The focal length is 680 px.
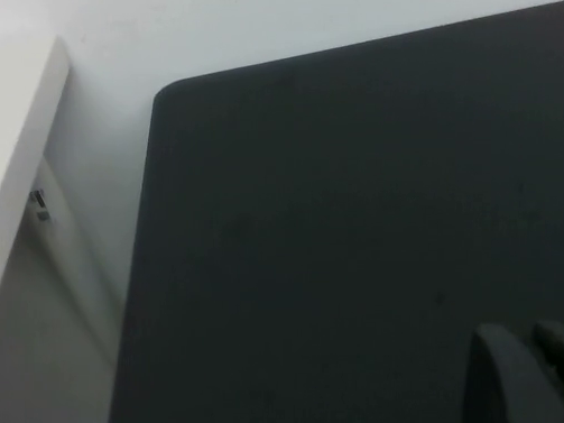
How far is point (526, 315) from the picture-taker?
40.8 centimetres

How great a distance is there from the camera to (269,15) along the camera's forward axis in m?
0.680

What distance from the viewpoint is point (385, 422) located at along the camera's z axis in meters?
0.369

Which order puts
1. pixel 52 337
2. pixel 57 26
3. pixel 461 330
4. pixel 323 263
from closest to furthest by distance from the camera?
pixel 461 330 → pixel 323 263 → pixel 57 26 → pixel 52 337

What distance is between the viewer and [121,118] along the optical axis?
741 millimetres

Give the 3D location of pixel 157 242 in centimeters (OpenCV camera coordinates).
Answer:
(-9.4, 2.4, 51.3)

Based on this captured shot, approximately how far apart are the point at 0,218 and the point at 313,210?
23.0 centimetres

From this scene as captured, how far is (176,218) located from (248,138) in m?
0.113

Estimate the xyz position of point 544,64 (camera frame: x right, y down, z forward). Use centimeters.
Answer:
(23.3, -13.1, 61.8)

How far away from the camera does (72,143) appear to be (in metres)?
0.755

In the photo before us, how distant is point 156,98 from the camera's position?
2.265 ft

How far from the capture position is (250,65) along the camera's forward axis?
0.709 metres

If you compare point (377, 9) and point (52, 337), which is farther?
point (52, 337)

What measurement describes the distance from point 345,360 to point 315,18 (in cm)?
40.2

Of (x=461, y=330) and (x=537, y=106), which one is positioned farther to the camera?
(x=537, y=106)

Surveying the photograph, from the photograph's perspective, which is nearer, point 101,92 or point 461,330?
point 461,330

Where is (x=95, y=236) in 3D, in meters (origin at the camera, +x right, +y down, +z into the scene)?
(-0.234, 0.031, 0.852)

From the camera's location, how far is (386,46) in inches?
27.35

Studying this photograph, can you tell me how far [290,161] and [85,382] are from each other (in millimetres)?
634

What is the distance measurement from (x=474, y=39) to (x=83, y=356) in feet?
2.258

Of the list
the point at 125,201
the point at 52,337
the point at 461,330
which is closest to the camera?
the point at 461,330

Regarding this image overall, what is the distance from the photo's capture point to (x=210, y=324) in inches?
17.39

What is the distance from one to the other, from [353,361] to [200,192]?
0.701 ft
